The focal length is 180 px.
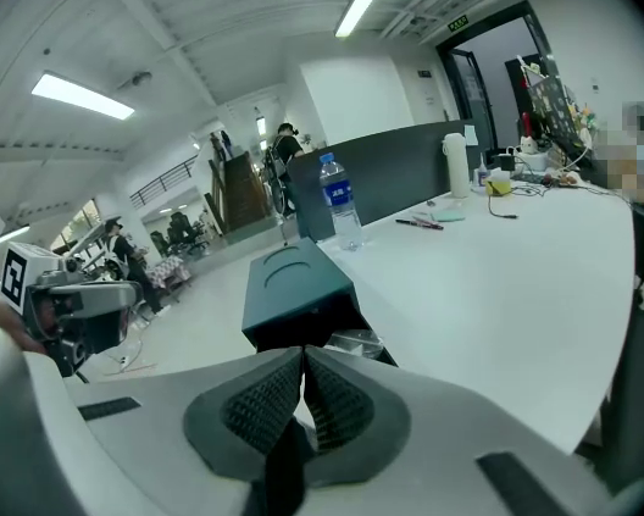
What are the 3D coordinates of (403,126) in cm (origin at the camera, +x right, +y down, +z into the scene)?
(122.0, -190.7, 226.1)

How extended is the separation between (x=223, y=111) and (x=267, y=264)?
12.093ft

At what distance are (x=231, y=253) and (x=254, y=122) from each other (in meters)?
2.62

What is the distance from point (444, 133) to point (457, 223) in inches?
14.23

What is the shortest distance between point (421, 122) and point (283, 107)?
2.45 meters

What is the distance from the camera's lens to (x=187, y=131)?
2354mm

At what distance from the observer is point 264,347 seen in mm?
211

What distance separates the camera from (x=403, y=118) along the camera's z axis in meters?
2.22

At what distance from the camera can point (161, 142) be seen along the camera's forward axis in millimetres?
2239

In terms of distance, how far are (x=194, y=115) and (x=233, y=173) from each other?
136.9 centimetres

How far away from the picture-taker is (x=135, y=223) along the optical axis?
2283 millimetres

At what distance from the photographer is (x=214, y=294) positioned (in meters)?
2.26

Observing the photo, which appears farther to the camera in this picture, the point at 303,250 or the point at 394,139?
the point at 394,139

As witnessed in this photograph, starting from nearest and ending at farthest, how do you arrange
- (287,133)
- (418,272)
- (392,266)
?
(418,272) < (392,266) < (287,133)

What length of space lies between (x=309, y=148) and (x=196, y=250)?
2.94m

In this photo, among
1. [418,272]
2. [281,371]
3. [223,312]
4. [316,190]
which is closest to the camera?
[281,371]

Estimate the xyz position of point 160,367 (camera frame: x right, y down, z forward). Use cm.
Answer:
(-151.1, 106.5, 121.2)

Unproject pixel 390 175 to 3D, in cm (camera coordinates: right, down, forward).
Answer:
(20.8, -24.4, 50.7)

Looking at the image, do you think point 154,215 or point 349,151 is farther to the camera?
point 154,215

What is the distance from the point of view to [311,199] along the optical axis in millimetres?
473

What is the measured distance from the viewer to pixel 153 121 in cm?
178.3

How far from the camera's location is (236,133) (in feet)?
9.57

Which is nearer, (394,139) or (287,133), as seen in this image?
(394,139)
